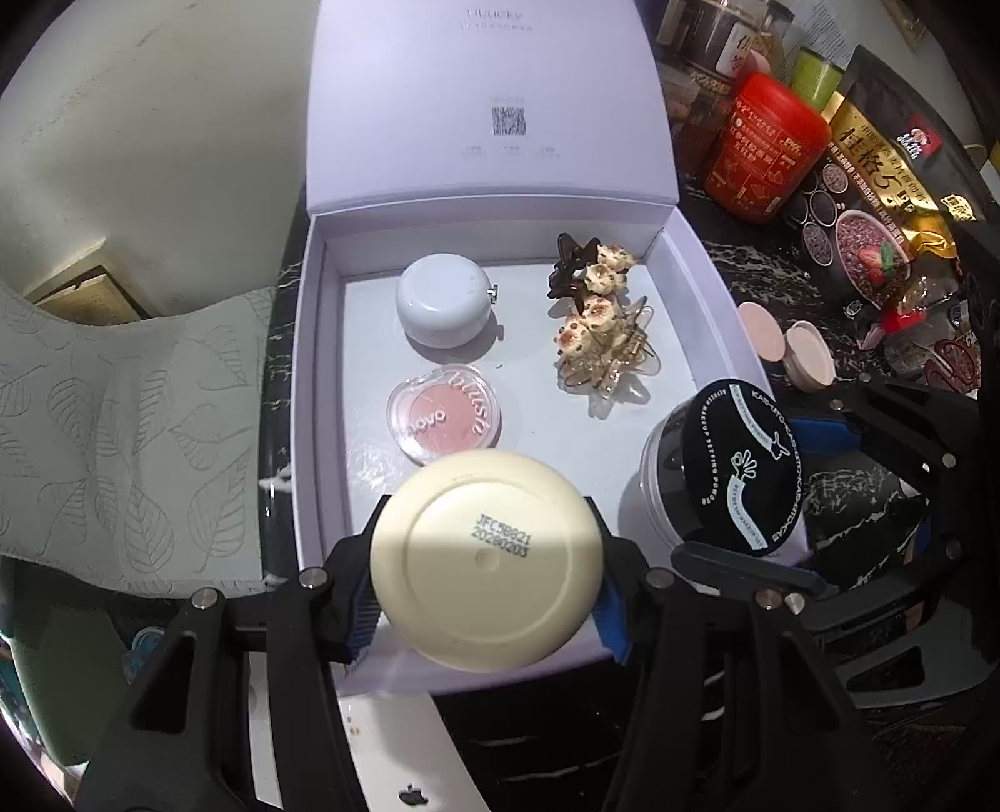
<question>Please tell me the depth of the hair clips as seen from the camera.</question>
<answer>Estimated at 7.0in.</answer>
<question>Please tell me the depth of the open lilac box as seen from the camera.</question>
<answer>Estimated at 6.6in.</answer>
<question>Please tell me the depth of the cream jar as seen from the camera.</question>
<answer>Estimated at 3.0in.</answer>
<question>Please tell me the depth of the white round case as seen from the camera.</question>
<answer>Estimated at 6.9in.</answer>
<question>Please tell me the depth of the pink blush compact as seen from the camera.</question>
<answer>Estimated at 7.5in.</answer>
<question>Measure the width of the white round case from the image.</question>
<answer>It's about 1.9in across.</answer>
